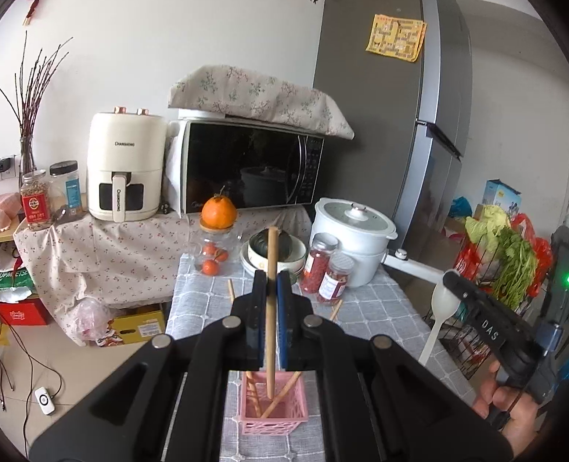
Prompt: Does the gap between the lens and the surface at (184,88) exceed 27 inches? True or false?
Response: False

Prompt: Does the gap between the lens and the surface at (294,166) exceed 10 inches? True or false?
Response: True

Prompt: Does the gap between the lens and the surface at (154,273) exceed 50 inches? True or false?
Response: False

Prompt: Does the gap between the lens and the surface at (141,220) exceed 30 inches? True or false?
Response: False

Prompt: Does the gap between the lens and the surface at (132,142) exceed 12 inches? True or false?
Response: True

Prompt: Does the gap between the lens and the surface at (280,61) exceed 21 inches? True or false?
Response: True

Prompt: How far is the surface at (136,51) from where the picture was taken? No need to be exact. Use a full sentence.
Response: From the viewpoint of this photo, the surface at (136,51) is 18 inches away.

